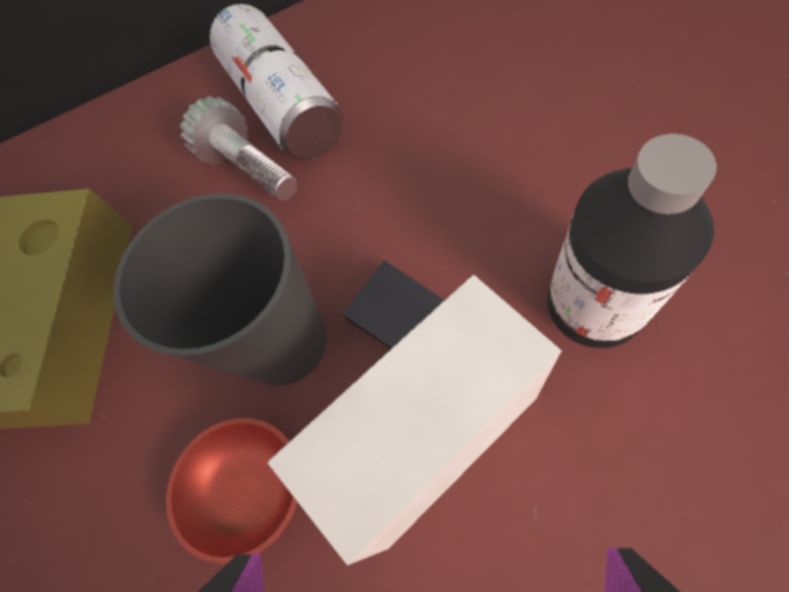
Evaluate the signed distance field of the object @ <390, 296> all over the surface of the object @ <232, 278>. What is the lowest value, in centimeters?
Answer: 1.3 cm
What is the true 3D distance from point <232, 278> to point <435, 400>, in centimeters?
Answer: 16.6 cm
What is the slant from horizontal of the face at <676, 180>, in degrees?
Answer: 0°
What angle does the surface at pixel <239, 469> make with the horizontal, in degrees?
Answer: 0°
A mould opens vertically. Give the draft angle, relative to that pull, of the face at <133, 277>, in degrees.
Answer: 7°
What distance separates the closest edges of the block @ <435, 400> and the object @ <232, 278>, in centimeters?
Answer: 4.9 cm
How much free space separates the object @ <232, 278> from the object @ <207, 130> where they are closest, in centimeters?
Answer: 6.8 cm
